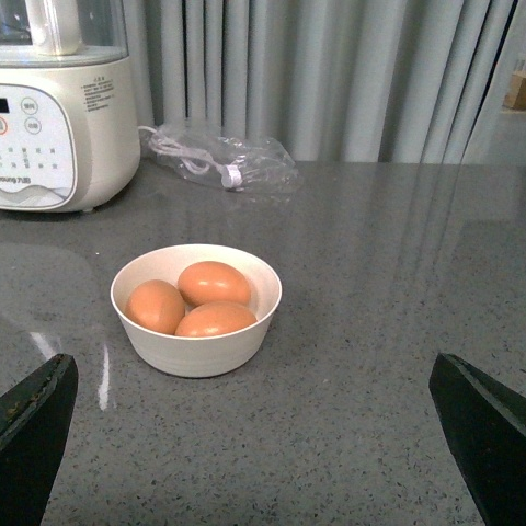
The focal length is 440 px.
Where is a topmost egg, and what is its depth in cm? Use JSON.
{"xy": [212, 283], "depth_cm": 32.6}
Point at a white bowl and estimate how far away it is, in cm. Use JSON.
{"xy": [199, 353], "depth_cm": 27.0}
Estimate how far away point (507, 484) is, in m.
0.077
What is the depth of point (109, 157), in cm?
49.3
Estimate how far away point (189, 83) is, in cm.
66.7
